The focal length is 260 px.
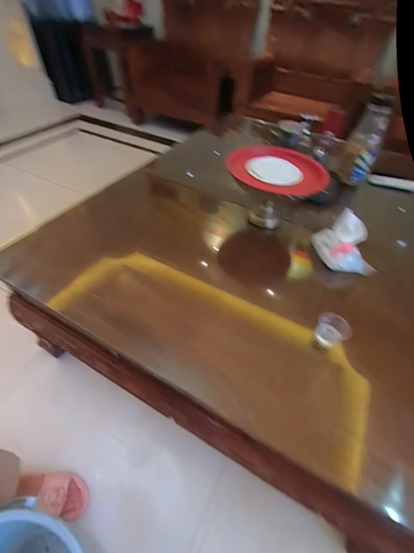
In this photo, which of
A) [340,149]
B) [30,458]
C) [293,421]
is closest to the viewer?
[293,421]

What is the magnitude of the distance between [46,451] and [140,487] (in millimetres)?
337

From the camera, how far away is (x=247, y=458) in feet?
2.017

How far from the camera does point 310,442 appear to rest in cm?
47.2

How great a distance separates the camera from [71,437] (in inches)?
36.36

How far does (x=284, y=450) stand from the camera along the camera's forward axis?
0.468 metres

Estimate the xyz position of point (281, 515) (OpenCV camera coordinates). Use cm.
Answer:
(21.9, 70.2, 77.2)

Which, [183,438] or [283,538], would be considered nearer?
[283,538]

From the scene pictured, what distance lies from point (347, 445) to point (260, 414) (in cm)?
15.6

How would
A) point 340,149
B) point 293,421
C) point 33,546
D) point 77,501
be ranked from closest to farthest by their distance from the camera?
1. point 293,421
2. point 33,546
3. point 77,501
4. point 340,149

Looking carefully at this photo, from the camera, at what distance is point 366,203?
117.1 cm

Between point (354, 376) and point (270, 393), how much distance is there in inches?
7.31

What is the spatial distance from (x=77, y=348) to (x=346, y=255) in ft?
2.655

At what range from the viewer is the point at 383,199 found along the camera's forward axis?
3.745ft

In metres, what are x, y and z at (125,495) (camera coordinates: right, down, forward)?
(-0.270, 0.724, 0.868)

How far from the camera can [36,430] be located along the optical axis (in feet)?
2.940

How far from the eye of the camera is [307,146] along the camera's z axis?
3.288 ft

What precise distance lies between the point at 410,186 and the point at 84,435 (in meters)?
1.598

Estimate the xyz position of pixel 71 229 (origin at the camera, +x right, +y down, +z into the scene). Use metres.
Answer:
(-0.723, -0.251, 1.400)

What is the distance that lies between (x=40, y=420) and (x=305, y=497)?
865mm

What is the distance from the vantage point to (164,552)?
76.1 cm

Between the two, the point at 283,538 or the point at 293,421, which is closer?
the point at 293,421

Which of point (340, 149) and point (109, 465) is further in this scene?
point (340, 149)
